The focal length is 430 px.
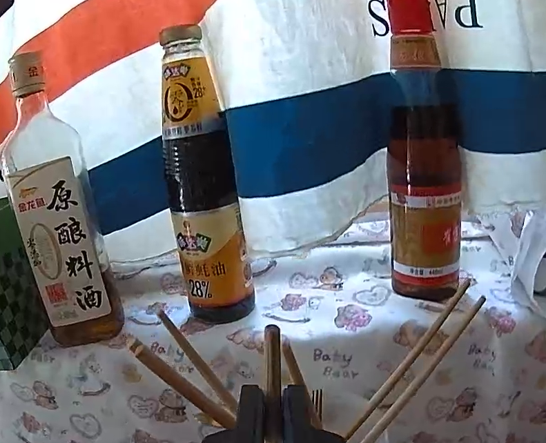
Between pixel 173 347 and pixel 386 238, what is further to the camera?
pixel 386 238

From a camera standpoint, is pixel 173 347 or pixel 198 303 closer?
pixel 173 347

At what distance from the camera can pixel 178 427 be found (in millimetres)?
337

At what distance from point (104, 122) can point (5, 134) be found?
141 mm

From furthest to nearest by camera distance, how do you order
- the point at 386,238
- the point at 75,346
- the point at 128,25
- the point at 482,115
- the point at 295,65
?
the point at 386,238 → the point at 75,346 → the point at 128,25 → the point at 482,115 → the point at 295,65

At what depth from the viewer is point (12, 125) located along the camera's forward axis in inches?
14.77

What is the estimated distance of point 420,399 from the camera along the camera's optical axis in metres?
0.32

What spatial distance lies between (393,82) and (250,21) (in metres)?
0.13

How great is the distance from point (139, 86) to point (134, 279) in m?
0.20

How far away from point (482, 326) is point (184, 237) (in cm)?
25.0

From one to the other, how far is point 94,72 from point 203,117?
0.11 meters

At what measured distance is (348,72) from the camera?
0.969 ft

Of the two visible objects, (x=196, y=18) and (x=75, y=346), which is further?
(x=75, y=346)

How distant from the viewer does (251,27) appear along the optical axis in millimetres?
251

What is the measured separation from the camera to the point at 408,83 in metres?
0.31

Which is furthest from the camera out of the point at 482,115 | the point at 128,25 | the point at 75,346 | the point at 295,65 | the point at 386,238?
the point at 386,238

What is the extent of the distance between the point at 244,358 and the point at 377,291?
0.433ft

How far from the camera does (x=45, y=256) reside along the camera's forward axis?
0.31 metres

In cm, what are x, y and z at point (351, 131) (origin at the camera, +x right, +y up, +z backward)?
(5.8, 6.8, -30.7)

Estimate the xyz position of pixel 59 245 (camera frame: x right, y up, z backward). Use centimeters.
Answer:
(-17.3, -1.5, -31.2)

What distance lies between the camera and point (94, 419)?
0.34m

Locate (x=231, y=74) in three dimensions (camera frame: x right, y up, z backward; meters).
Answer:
(-0.027, 0.098, -0.269)

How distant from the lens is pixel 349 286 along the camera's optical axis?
14.99 inches
